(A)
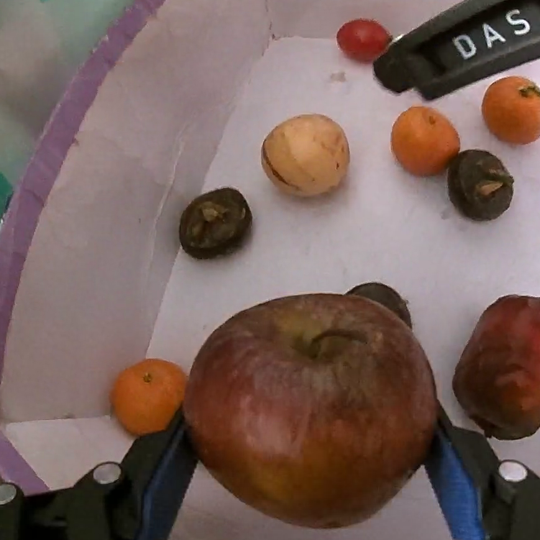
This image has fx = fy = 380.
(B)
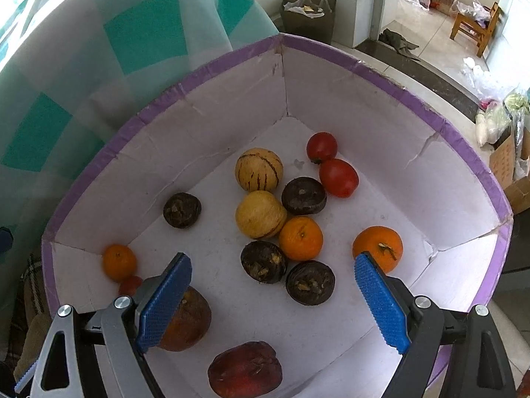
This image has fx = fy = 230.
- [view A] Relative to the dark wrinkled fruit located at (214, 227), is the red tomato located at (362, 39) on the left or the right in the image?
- Right.
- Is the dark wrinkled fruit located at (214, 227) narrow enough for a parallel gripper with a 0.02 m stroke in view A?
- No.
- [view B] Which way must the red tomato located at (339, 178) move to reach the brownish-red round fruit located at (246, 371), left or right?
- Left.
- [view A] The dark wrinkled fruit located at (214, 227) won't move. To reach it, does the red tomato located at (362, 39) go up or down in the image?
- Down.
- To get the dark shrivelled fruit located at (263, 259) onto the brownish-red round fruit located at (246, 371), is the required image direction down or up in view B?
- Down.
